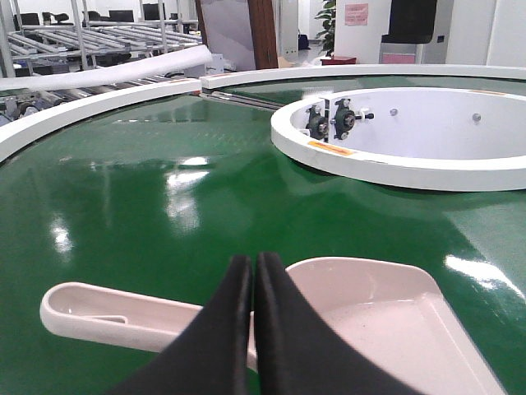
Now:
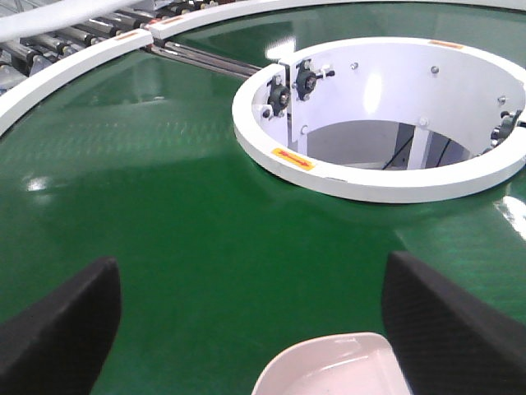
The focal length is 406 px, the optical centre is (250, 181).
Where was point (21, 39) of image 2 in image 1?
[84, 89]
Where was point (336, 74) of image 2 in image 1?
[375, 117]
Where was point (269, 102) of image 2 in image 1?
[307, 127]
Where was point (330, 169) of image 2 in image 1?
[369, 156]
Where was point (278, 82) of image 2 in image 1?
[317, 111]
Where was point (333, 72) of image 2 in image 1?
[372, 115]
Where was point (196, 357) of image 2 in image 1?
[210, 289]
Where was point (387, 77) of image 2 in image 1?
[427, 125]
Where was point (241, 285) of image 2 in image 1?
[267, 239]
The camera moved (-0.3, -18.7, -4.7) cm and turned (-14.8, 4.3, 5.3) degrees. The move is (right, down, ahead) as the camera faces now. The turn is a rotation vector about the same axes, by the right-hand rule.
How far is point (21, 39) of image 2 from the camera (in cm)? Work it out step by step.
In image 1: (84, 89)
Lens distortion: small
With the camera's turn undone = (84, 89) rotated by (14.8, -4.3, -5.3) degrees = (15, -17)
Parallax in y = -17 - 39 = -56 px
Pixels from centre = -17 - 181 = -198 px
Depth = (focal length × move down - pixels from centre × move ahead) / parallax = (406 × (-18.7) - (-198) × (-4.7)) / (-56) = (-7592.2 - 930.6) / (-56) = -8522.8 / (-56) = 152.2 cm
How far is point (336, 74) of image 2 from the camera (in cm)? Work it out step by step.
In image 1: (375, 117)
Lens distortion: small
With the camera's turn undone = (375, 117) rotated by (14.8, -4.3, -5.3) degrees = (339, -6)
Parallax in y = -6 - 74 = -80 px
Pixels from centre = -6 - 181 = -187 px
Depth = (focal length × move down - pixels from centre × move ahead) / parallax = (406 × (-18.7) - (-187) × (-4.7)) / (-80) = (-7592.2 - 878.9) / (-80) = -8471.1 / (-80) = 105.9 cm
